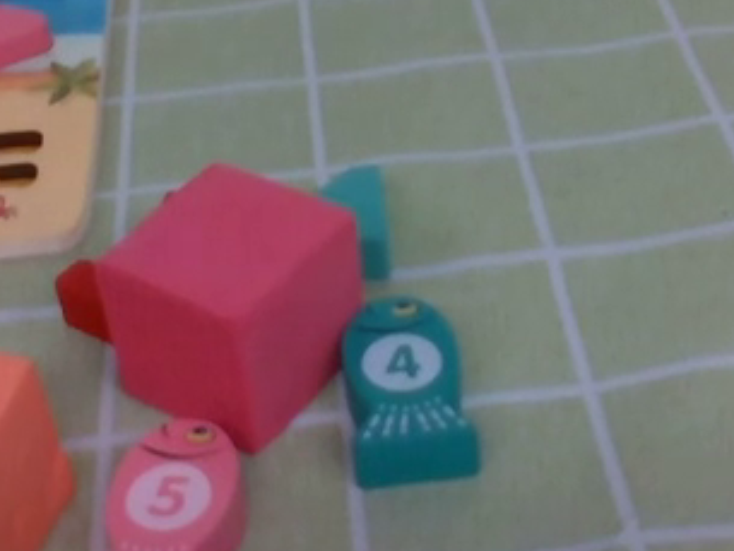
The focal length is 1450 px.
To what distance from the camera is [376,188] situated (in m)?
0.333

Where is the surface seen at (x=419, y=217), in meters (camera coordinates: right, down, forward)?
(0.013, -0.014, 0.349)

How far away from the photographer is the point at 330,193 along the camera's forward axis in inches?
13.13

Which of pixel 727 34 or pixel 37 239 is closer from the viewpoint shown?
pixel 37 239

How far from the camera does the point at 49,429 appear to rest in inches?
10.81

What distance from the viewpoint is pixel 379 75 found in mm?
394

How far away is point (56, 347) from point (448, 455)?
93 mm

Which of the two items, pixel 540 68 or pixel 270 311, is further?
pixel 540 68

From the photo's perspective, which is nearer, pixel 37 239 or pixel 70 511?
pixel 70 511

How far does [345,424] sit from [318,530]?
27 millimetres

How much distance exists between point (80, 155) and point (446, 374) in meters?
0.124

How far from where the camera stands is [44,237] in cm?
34.2

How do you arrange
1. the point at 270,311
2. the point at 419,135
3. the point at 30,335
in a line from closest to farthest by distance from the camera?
the point at 270,311, the point at 30,335, the point at 419,135

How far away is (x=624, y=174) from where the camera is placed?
35.8 cm

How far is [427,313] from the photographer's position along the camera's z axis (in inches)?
11.97

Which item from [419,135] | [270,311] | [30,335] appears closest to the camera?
[270,311]

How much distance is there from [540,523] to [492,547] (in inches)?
0.43

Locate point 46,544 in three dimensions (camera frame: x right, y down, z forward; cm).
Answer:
(-6.1, 5.2, 27.9)

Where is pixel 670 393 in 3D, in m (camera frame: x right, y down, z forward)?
(0.063, 0.024, 0.304)

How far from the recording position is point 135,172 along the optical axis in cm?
36.7

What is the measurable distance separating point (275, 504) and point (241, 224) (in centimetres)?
5.6

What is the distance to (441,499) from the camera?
0.935 ft

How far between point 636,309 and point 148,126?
139 mm
